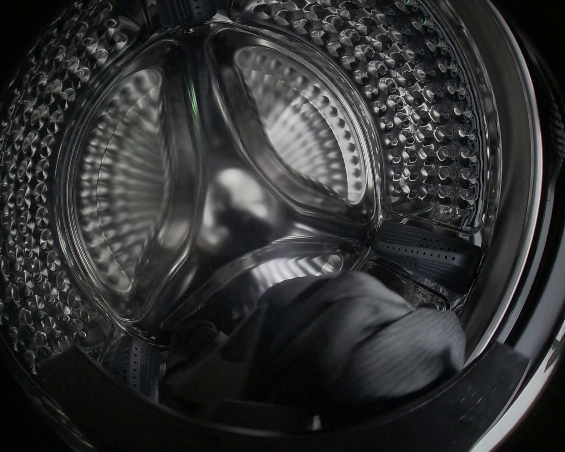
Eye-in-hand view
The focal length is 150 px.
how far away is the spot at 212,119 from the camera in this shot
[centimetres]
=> 12.0 cm
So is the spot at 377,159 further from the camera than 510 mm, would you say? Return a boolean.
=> false
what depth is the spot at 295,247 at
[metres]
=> 0.195 m
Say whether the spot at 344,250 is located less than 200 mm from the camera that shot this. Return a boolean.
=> false
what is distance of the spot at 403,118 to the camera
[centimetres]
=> 15.6 cm
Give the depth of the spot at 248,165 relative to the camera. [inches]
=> 5.5 in
